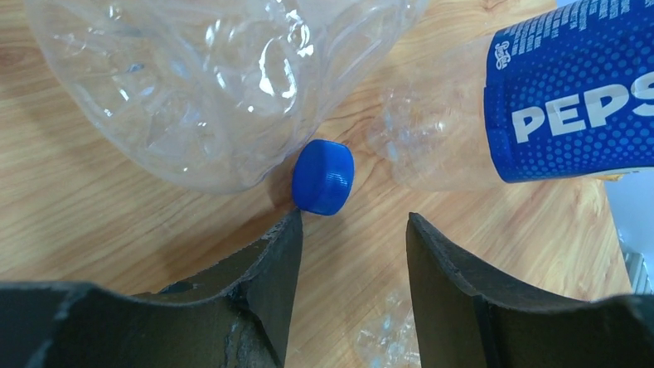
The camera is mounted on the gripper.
The gripper needs to line up with the label @ <593, 95>; what side-to-side move does that take?
a) left: 7.4 centimetres b) right: 7.4 centimetres
b
What lateral offset do the fingertips have to make up to be aligned with the blue cap?
left: 1.1 centimetres
The label @ <593, 95> — depth?
a) 49.6 centimetres b) 10.9 centimetres c) 18.1 centimetres d) 30.0 centimetres
b
